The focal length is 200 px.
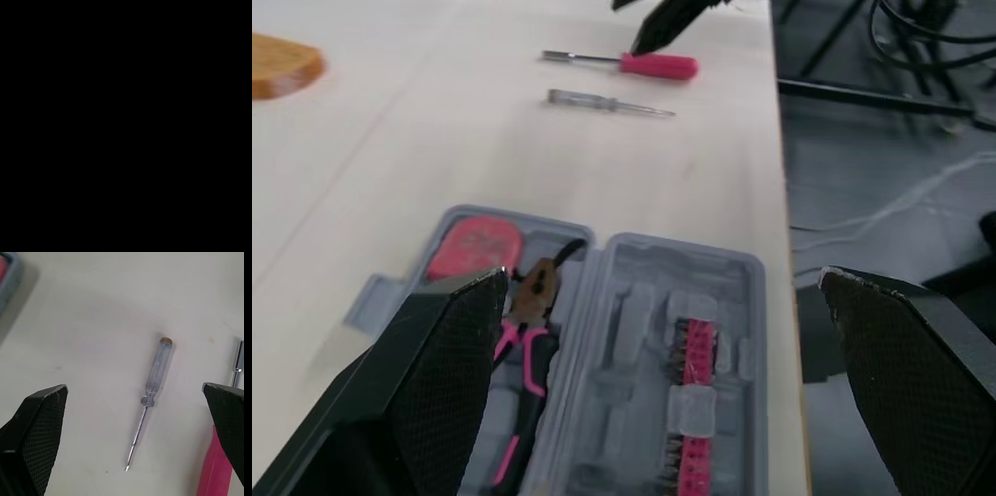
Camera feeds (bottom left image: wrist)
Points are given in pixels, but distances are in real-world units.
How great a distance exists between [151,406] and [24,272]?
20.6 centimetres

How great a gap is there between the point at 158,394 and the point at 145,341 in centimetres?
5.7

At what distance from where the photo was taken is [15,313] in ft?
0.698

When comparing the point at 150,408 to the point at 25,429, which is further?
the point at 150,408

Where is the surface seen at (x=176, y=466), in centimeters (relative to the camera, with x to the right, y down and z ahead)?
(5.1, 8.7, 18.7)

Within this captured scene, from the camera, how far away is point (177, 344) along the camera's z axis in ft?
0.693

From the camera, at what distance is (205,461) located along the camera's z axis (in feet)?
0.596

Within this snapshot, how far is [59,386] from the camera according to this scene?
9.8cm

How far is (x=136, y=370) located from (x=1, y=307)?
158mm

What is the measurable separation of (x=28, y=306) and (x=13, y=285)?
0.089ft

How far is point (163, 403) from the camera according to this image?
0.652 feet

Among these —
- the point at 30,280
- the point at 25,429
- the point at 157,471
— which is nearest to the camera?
the point at 25,429

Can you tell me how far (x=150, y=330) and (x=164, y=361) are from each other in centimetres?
3.6

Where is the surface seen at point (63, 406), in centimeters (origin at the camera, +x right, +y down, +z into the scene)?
(-2.9, 1.6, 9.8)

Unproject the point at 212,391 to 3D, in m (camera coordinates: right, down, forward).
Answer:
(0.044, 0.008, 0.096)

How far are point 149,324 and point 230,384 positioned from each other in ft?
0.342

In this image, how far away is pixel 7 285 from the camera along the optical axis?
0.207 meters

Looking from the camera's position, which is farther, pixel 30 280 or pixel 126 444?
pixel 30 280

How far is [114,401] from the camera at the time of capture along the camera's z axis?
0.198 meters

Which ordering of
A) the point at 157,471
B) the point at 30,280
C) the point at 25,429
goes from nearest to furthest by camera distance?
the point at 25,429 < the point at 157,471 < the point at 30,280

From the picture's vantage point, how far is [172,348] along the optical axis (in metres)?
0.210

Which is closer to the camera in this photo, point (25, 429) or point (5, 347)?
point (25, 429)

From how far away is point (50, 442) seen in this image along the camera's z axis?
0.076 meters
